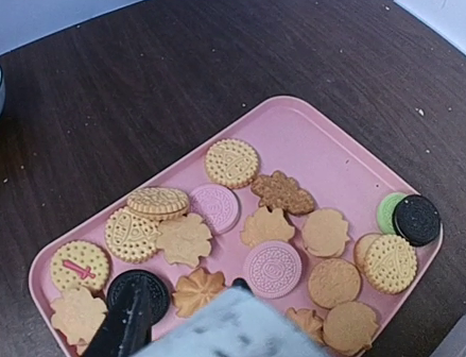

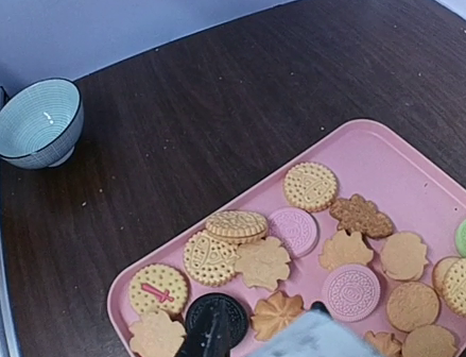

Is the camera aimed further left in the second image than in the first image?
yes

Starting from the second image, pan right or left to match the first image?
right

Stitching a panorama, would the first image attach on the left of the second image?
no

